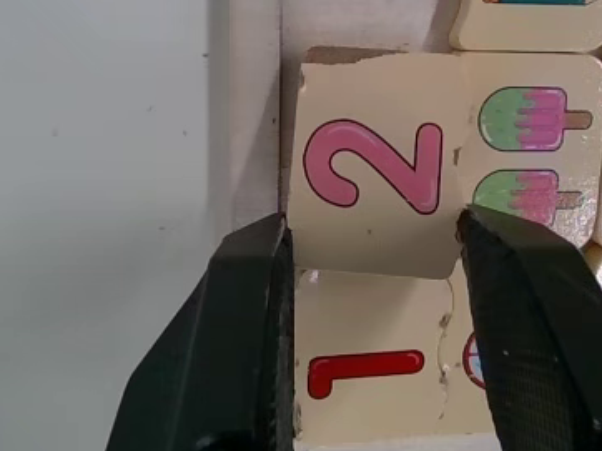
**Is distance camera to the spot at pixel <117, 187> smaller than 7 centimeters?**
No.

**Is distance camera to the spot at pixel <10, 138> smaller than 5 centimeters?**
No.

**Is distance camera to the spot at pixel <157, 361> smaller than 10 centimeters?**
Yes.

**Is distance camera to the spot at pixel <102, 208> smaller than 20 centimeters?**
Yes.

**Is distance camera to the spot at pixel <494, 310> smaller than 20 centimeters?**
Yes.

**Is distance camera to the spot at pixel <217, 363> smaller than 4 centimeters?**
No.

